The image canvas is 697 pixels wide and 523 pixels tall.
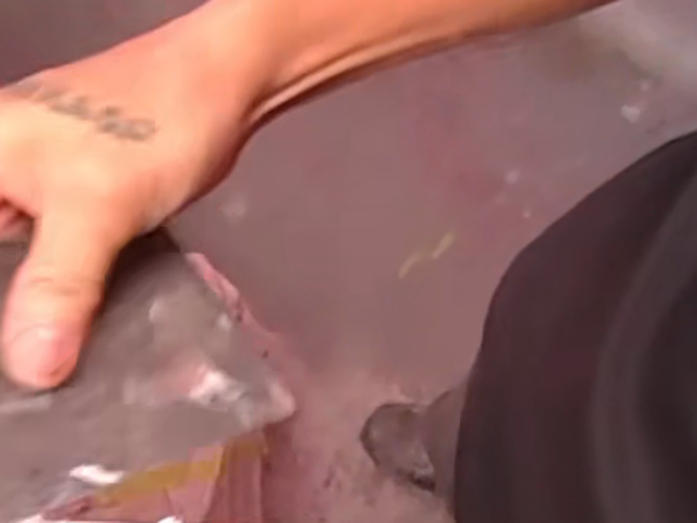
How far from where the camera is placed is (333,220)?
149.4 cm

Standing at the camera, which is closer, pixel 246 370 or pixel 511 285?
pixel 246 370

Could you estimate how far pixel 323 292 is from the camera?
4.924 feet

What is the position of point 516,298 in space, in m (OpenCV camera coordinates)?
(0.079, 0.018, 0.482)

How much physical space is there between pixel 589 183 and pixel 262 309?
0.536 metres

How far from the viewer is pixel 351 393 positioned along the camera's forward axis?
1485mm

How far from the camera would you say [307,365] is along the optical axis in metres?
1.483

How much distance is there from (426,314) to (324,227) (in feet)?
0.679

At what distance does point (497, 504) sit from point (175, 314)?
8.26 inches

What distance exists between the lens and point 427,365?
1.517m

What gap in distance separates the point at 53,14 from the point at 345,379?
0.830m

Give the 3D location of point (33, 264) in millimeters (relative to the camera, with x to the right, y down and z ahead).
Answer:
(-94, 1, 284)

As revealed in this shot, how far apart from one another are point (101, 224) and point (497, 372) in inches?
9.72

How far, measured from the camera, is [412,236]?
1.522 m

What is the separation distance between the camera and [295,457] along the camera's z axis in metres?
1.409

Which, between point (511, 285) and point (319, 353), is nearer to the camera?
point (511, 285)

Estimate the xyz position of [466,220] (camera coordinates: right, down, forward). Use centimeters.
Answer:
(17.7, -6.4, 153.0)

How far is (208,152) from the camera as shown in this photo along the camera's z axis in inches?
11.86

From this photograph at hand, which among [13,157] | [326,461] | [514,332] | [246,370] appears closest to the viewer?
[13,157]

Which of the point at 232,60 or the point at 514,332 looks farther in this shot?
the point at 514,332

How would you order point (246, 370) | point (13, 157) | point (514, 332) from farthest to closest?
point (514, 332) → point (246, 370) → point (13, 157)

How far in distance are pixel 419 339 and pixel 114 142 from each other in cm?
126.3

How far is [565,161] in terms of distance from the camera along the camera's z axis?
152.3 centimetres
